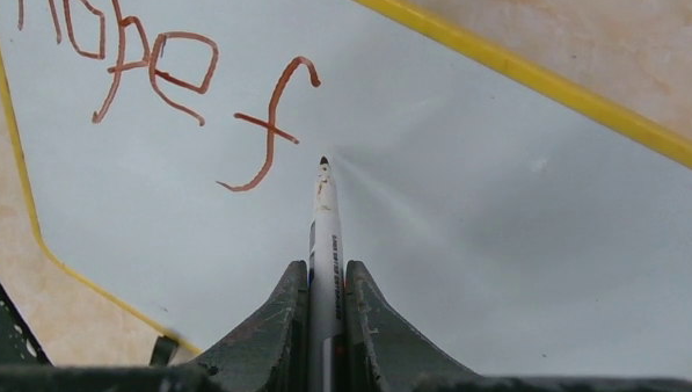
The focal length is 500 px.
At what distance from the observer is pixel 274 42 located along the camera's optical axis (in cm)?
17.9

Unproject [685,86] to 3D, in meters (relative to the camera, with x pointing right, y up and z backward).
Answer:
(0.251, 0.081, -0.368)

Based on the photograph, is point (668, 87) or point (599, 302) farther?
point (668, 87)

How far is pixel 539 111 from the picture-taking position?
152 mm

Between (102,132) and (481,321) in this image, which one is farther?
(102,132)

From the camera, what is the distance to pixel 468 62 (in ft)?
0.499

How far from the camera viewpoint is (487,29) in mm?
380

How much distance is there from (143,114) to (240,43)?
7.4cm

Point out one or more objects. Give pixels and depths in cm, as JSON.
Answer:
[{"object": "white marker", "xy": [322, 229], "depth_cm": 15.7}]

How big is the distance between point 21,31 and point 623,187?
0.862 feet

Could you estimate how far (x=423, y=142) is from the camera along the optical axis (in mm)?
174

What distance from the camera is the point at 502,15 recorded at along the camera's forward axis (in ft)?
1.246

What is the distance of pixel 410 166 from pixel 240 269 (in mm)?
128

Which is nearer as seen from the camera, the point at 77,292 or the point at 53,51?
the point at 53,51

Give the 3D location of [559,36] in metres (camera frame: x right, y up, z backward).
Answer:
(0.160, 0.120, -0.376)

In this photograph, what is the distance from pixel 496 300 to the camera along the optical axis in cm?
19.9

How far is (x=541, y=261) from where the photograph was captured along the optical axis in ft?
0.593

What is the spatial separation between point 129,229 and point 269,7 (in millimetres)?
181
